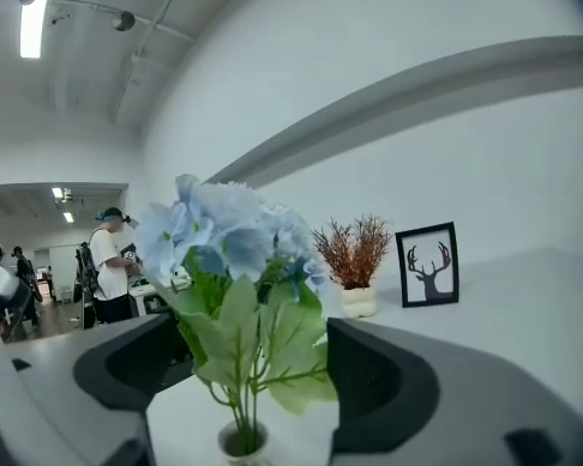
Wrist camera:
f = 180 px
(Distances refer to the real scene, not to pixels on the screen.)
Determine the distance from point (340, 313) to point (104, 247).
Around 183.9 cm, point to point.
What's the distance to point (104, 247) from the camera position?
That's 106.7 cm.
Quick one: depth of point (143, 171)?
184.6 cm, roughly.
